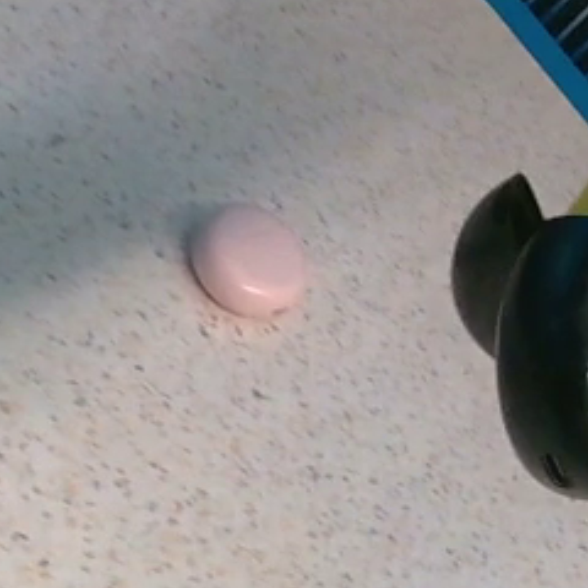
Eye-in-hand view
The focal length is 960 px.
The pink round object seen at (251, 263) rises 2.1 cm from the table.
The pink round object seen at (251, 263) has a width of 4.6 cm.
